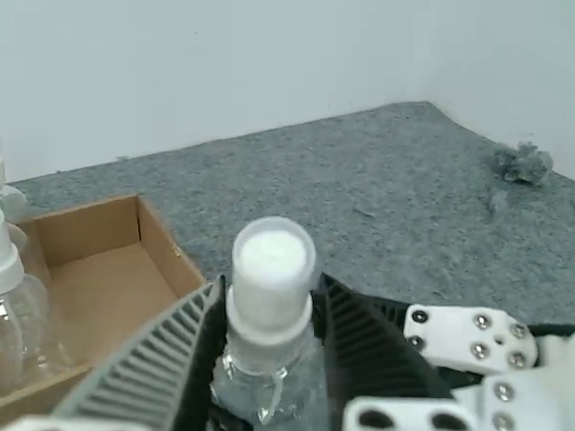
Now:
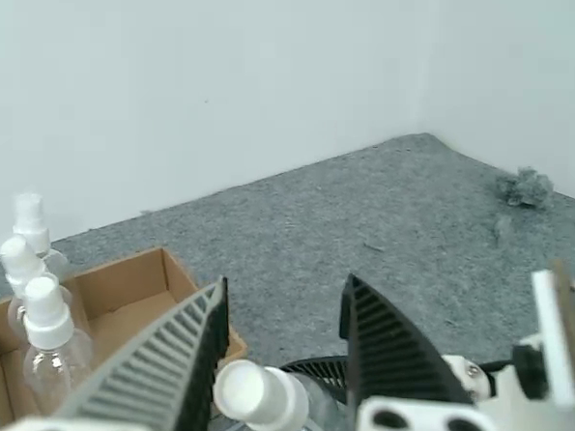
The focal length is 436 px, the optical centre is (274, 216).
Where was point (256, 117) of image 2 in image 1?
[249, 64]
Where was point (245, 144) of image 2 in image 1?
[235, 93]
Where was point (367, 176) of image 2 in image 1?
[362, 139]
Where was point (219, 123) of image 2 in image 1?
[208, 66]
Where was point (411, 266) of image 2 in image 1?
[401, 235]
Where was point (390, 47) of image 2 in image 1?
[398, 2]
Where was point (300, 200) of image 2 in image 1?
[289, 159]
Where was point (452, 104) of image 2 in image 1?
[456, 71]
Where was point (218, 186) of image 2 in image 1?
[203, 137]
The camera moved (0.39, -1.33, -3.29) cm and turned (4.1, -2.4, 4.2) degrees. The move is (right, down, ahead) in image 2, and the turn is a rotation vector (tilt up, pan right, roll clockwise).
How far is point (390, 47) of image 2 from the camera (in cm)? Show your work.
Same point in image 1: (398, 2)
Lens distortion: small
Corrected for the turn = (398, 2) rotated by (-4.1, 2.4, -4.2) degrees = (399, 28)
Disparity in y = 28 - 47 = -19 px
Pixels from centre = 28 - 216 = -188 px
Depth = (focal length * move down - pixels from centre * move ahead) / disparity = (436 * (-1.33) - (-188) * (-3.29)) / (-19) = (-579.88 - 618.52) / (-19) = -1198.4 / (-19) = 63.1 cm
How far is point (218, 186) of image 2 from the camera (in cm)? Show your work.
Same point in image 1: (203, 137)
Lens distortion: small
Corrected for the turn = (203, 137) rotated by (-4.1, 2.4, -4.2) degrees = (218, 174)
Disparity in y = 174 - 186 = -12 px
Pixels from centre = 174 - 216 = -42 px
Depth = (focal length * move down - pixels from centre * move ahead) / disparity = (436 * (-1.33) - (-42) * (-3.29)) / (-12) = (-579.88 - 138.18) / (-12) = -718.06 / (-12) = 59.8 cm
